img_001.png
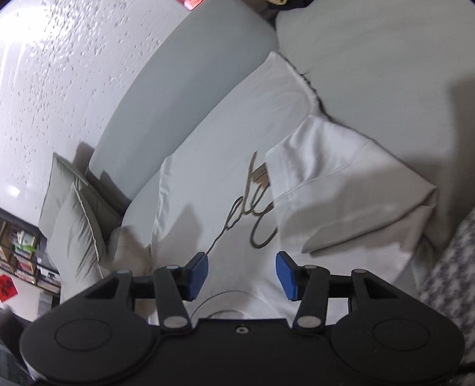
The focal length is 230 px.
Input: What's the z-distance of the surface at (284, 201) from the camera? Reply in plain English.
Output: 8.4 inches or so.
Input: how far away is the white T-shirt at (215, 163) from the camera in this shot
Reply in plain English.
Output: Roughly 15.9 inches from the viewpoint.
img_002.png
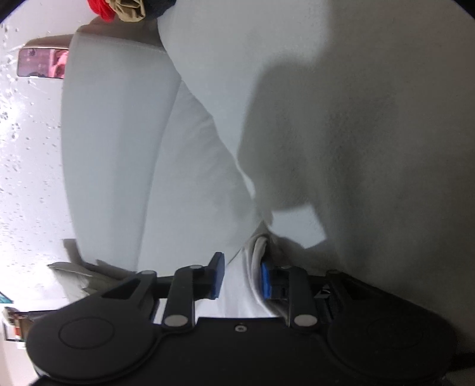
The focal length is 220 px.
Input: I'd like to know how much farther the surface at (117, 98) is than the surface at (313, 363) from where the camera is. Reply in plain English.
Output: 10.4 inches more distance.
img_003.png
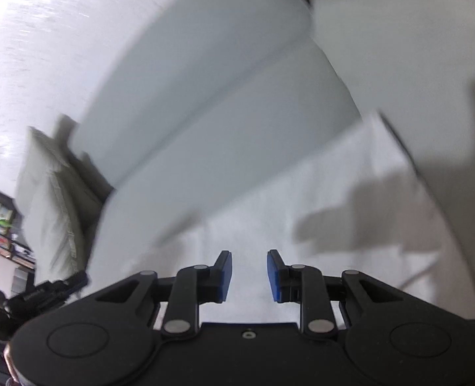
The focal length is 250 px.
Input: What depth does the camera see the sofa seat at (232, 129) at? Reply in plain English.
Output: Roughly 14.3 inches from the viewpoint.
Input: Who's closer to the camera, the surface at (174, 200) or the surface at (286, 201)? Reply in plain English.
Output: The surface at (286, 201) is in front.
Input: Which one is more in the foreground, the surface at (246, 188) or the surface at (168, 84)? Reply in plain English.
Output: It looks like the surface at (246, 188) is nearer.
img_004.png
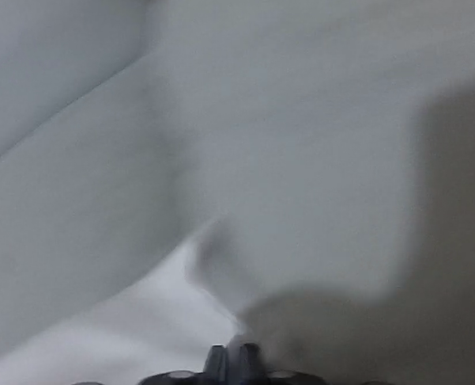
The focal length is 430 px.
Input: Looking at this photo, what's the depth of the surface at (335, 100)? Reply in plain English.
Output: Close to 6.2 inches.
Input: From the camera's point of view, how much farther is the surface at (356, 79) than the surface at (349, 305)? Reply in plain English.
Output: Approximately 1.2 inches.
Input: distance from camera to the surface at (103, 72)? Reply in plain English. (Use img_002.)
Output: 10.5 inches, roughly.
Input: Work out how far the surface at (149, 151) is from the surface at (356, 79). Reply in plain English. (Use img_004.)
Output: Roughly 7.0 inches.
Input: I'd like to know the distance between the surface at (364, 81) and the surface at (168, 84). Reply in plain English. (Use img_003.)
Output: Around 17.1 inches.
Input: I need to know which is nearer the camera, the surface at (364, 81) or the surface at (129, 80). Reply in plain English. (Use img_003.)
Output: The surface at (364, 81) is closest.
